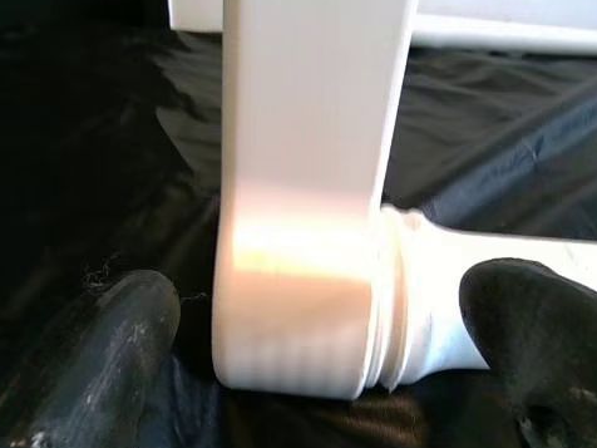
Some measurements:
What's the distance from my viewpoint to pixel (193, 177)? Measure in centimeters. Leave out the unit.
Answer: 26.3
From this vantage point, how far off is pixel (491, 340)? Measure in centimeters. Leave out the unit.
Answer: 9.5
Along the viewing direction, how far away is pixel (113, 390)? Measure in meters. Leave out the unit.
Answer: 0.069
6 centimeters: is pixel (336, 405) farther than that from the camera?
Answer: Yep
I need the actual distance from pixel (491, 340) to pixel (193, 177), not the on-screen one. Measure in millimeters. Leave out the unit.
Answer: 196
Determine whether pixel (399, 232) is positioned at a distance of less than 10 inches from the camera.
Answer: Yep
